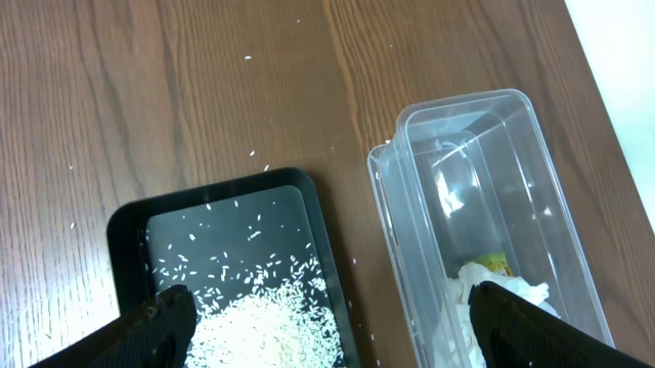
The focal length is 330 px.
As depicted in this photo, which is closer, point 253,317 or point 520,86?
point 253,317

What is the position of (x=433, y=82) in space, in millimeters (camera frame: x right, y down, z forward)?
(128, -126, 409)

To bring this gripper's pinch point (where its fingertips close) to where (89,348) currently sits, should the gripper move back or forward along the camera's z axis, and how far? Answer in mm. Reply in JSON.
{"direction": "back", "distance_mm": 33}

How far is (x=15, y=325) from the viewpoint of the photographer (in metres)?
0.293

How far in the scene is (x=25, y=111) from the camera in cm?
32.7

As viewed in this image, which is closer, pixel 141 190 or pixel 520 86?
pixel 141 190

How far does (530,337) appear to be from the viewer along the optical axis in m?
0.066

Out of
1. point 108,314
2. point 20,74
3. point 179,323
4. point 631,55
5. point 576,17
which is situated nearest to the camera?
point 179,323

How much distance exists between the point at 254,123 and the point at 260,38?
0.341 feet

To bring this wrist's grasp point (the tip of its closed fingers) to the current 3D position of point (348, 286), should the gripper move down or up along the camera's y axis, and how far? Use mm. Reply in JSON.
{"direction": "down", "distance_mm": 73}

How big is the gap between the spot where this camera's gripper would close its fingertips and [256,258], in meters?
0.253

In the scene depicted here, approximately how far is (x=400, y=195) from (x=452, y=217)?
0.282ft

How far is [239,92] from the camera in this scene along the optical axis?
1.200 ft

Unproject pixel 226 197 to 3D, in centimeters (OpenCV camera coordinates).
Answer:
(-10.5, 1.4, 33.9)

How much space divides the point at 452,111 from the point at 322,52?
0.575 ft

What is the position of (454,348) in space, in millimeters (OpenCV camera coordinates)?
(99, 129, 260)

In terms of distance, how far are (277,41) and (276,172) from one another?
163 millimetres

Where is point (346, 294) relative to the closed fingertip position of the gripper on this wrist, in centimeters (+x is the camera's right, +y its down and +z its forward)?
(1.8, 8.1, 24.8)

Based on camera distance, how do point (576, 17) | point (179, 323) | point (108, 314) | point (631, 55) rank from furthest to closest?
1. point (576, 17)
2. point (631, 55)
3. point (108, 314)
4. point (179, 323)

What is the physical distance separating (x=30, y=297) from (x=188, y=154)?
0.189m

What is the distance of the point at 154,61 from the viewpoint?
357mm

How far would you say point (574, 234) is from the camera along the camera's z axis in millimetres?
290

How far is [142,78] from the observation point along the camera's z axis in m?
0.352

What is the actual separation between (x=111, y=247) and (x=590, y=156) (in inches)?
21.66

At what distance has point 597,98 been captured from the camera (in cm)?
44.4

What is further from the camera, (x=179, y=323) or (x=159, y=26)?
(x=159, y=26)

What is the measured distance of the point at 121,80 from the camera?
0.348 m
